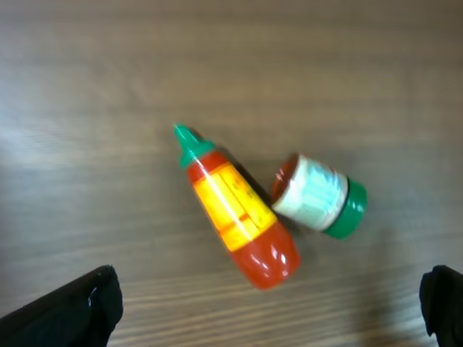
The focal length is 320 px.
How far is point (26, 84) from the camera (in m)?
0.311
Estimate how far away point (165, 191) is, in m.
0.336
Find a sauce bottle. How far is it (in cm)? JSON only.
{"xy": [235, 209], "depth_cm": 29.9}
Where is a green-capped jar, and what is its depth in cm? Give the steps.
Position in the image: (321, 196)
Endpoints: (304, 225), (332, 170)
Apparent size = sqrt((332 - 304)^2 + (225 - 170)^2) = 62 px
Real size: about 6.2 cm
Depth = focal length * real size / apparent size = 320 * 6.2 / 62 = 32.0 cm
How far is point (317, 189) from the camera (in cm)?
30.6
